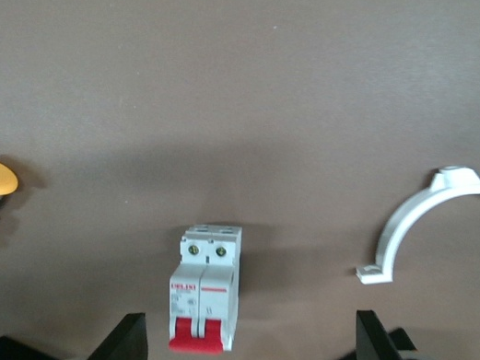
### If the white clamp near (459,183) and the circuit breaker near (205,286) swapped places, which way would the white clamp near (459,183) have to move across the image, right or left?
left

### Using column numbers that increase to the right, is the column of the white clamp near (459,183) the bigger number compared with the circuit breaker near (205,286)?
yes

